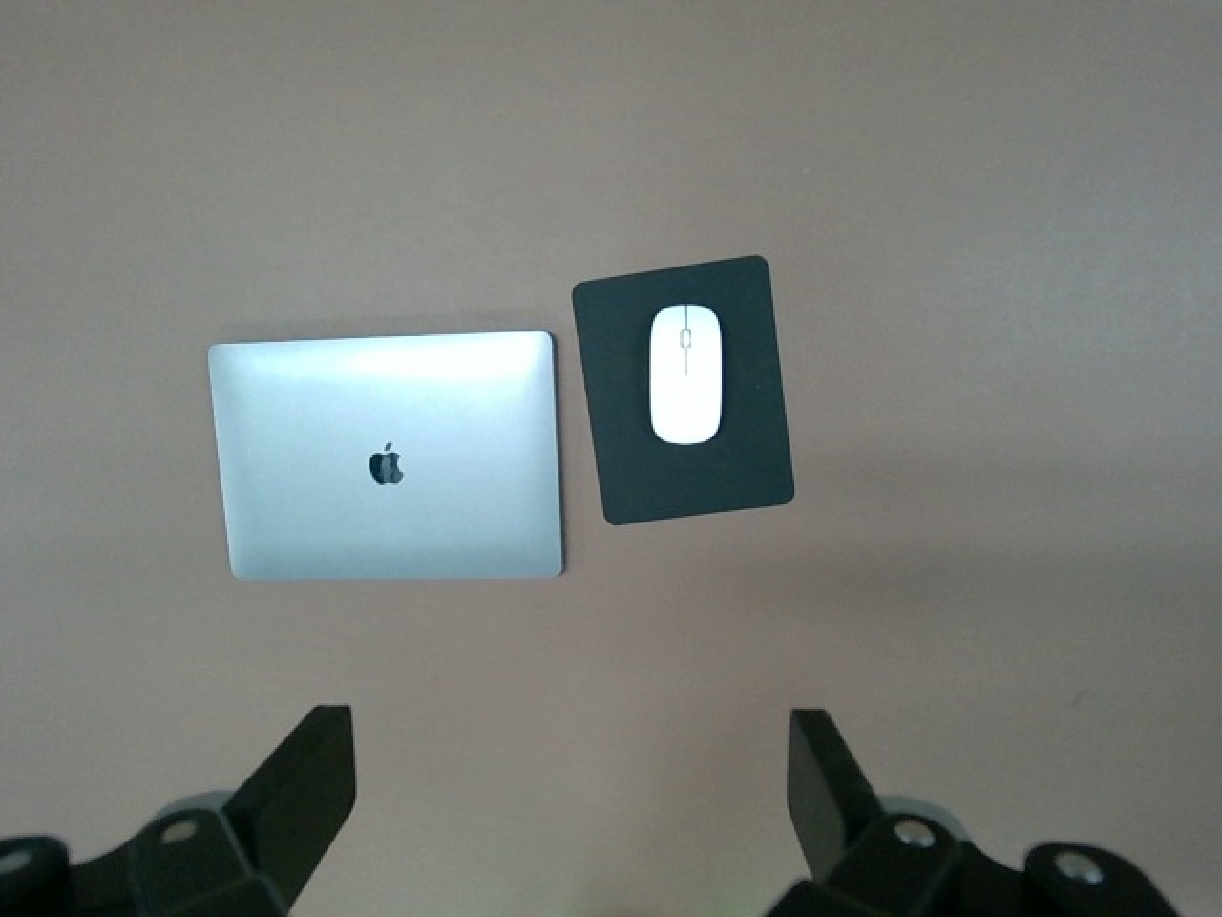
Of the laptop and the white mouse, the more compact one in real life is the white mouse.
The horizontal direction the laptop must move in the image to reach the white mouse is right.
